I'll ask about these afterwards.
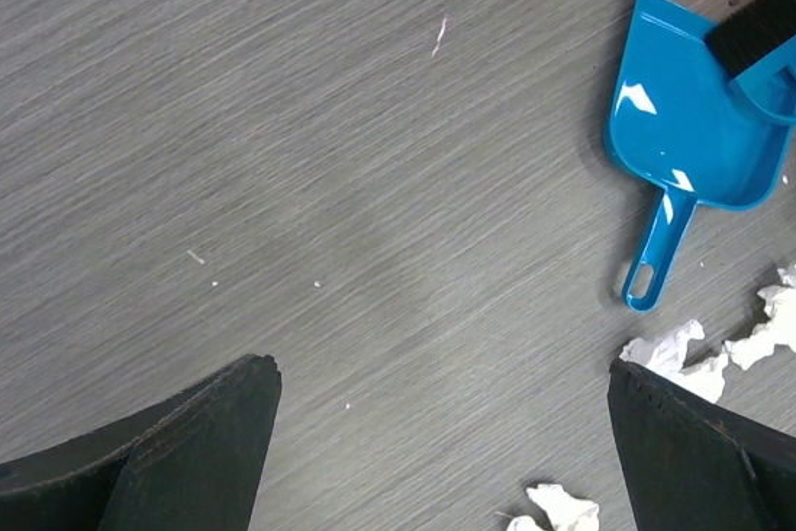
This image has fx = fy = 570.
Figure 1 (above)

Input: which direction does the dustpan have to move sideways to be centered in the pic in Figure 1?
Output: left
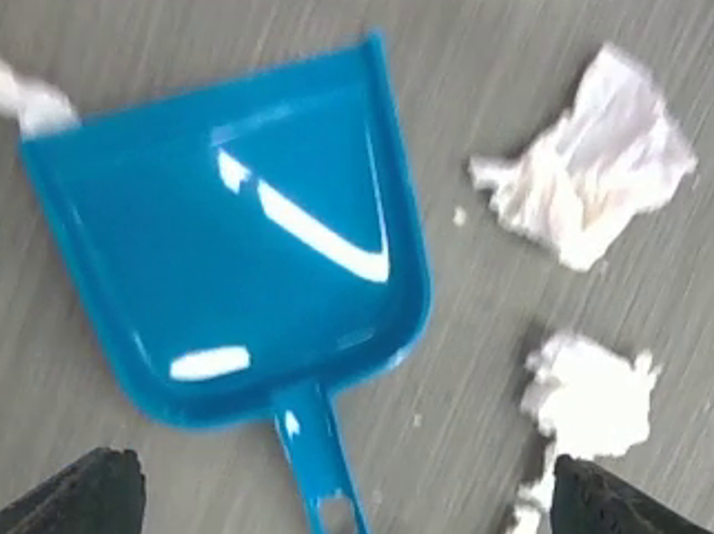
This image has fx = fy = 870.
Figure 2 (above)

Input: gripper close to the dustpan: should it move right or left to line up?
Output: left
